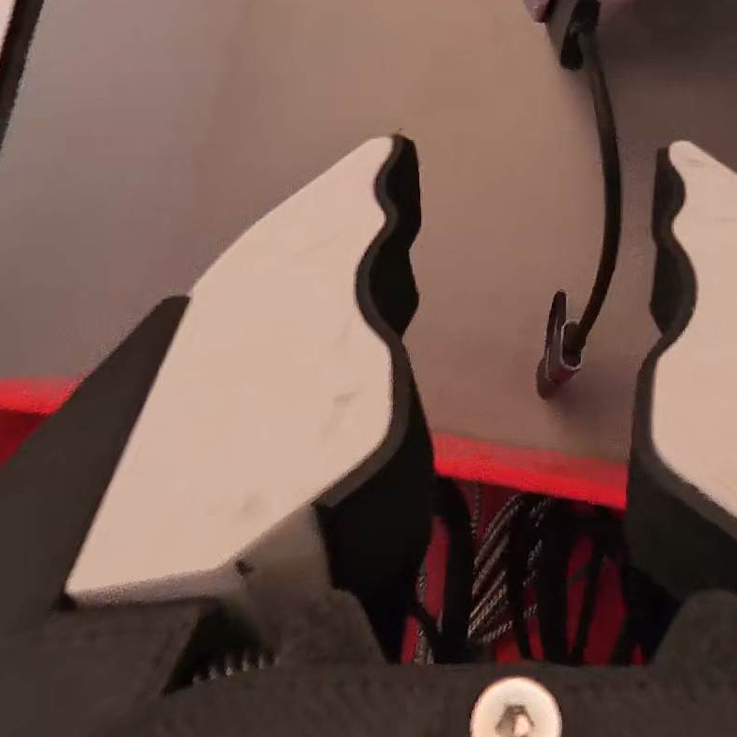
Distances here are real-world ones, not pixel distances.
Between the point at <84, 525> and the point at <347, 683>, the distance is 31 mm.
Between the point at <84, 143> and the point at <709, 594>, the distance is 365 mm.
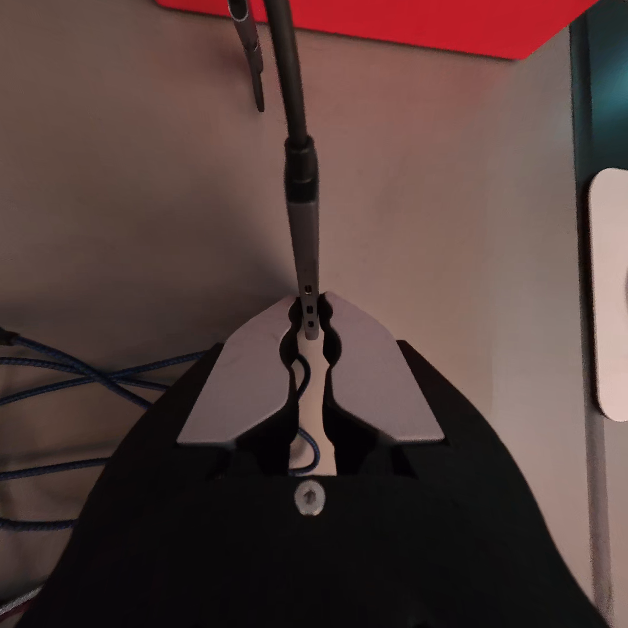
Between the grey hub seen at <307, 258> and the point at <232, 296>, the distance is 81 mm.
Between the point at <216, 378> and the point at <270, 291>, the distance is 86 mm.
